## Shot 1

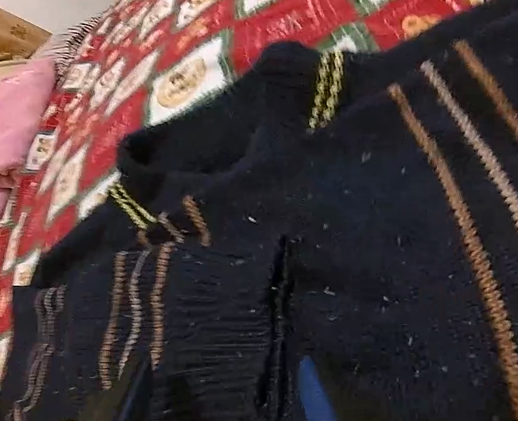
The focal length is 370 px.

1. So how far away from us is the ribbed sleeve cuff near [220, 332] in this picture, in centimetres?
About 14.1 cm.
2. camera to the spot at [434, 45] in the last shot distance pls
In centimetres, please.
13.3 cm, roughly.
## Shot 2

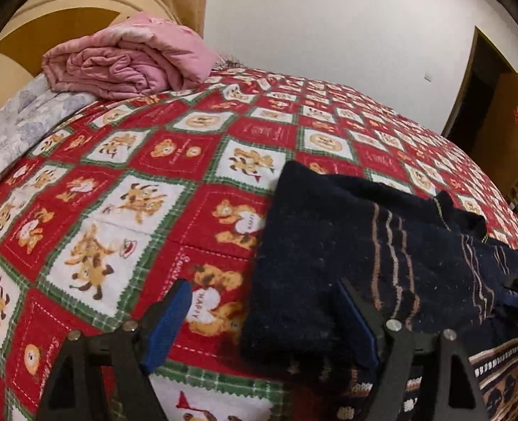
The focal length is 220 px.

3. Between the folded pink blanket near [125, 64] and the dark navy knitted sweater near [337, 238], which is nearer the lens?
The dark navy knitted sweater is closer to the camera.
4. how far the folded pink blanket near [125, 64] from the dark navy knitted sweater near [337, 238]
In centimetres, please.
Around 55.2 cm.
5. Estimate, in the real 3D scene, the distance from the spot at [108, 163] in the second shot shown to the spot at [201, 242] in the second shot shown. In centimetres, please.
16.9 cm
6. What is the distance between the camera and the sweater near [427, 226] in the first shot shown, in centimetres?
Approximately 11.3 cm.
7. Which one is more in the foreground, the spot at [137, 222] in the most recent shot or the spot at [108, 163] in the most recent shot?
Should be the spot at [137, 222] in the most recent shot.
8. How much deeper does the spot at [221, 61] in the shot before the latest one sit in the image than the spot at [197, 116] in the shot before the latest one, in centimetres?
5.3 cm farther.
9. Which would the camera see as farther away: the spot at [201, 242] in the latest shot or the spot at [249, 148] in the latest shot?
The spot at [249, 148] in the latest shot.
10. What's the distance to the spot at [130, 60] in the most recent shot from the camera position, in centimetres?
I'd estimate 34.8 cm.
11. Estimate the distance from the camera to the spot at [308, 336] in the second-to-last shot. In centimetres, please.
I'd say 12.1 cm.
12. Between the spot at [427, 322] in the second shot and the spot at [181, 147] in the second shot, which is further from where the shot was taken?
The spot at [181, 147] in the second shot, I'd say.
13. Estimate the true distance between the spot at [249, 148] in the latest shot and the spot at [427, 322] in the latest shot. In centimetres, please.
Best guess: 24.8 cm.
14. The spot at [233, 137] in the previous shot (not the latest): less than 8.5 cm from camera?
nope
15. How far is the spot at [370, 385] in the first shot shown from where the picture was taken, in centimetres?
Its depth is about 9.9 cm.
